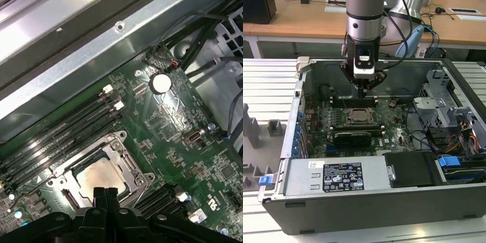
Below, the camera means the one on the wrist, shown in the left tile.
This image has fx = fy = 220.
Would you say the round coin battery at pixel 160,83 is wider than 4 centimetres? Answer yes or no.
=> No.
